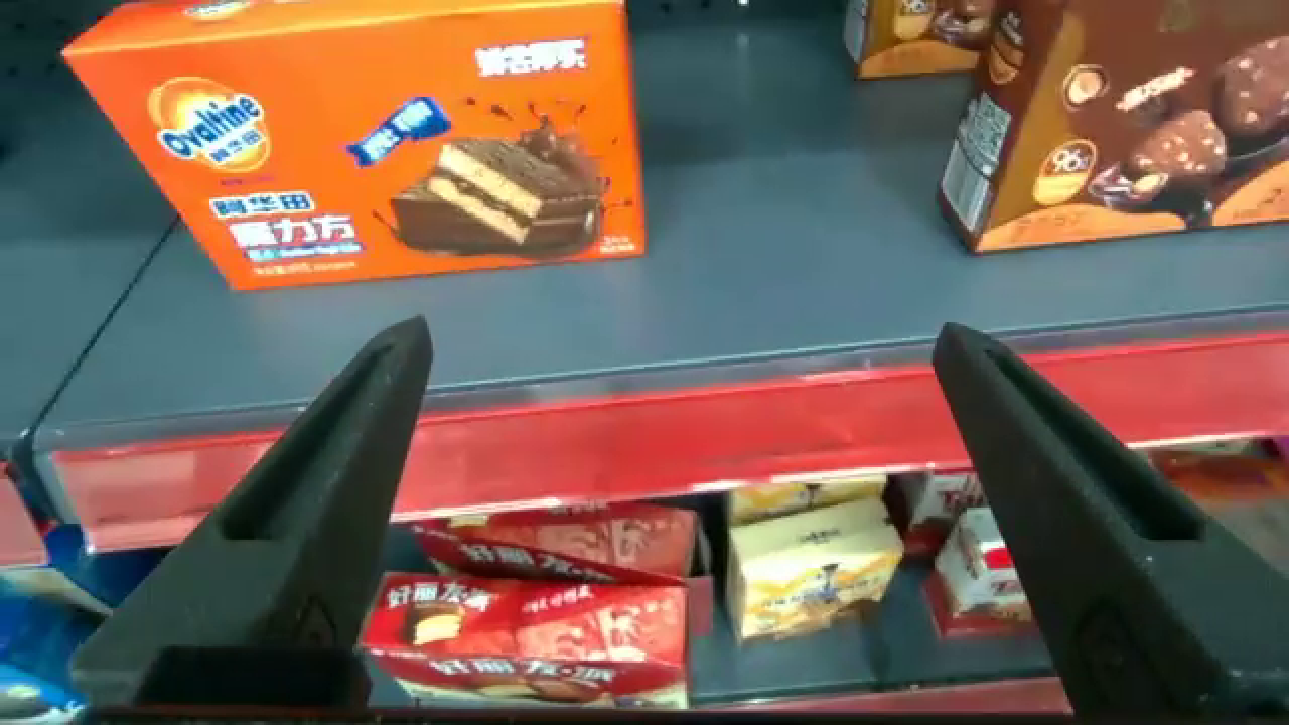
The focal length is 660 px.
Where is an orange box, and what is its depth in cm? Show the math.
Position in the image: (373, 139)
Edges: (134, 151), (631, 109)
Span in the image = sqrt((631 - 134)^2 + (151 - 109)^2) = 499 px
Actual span ≈ 19.4 cm
Distance from the camera = focal length * actual span / span in the image = 660 * 19.4 / 499 = 25.7 cm
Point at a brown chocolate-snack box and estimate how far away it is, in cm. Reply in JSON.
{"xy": [1120, 141], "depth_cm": 22.9}
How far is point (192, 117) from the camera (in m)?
0.248
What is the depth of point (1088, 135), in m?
0.227
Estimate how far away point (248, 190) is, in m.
0.271
